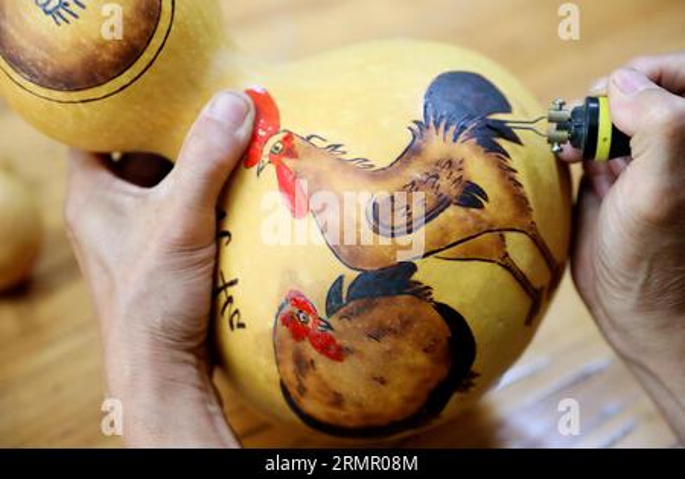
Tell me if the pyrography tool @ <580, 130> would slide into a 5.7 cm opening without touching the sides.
Yes.
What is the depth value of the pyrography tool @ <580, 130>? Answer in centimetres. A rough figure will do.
57 cm or so.
